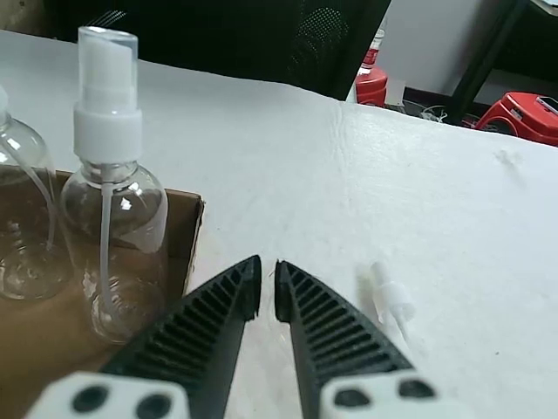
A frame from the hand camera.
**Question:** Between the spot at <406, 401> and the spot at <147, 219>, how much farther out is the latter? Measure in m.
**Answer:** 0.099

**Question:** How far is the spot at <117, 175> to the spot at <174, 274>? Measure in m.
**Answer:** 0.114

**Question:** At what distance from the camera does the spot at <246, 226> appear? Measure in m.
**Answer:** 0.292

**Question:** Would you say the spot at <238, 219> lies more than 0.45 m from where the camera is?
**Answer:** no

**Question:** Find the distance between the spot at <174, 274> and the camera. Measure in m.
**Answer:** 0.253

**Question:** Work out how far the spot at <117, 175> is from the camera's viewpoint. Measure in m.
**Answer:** 0.153

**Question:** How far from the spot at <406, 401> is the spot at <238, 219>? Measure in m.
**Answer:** 0.233

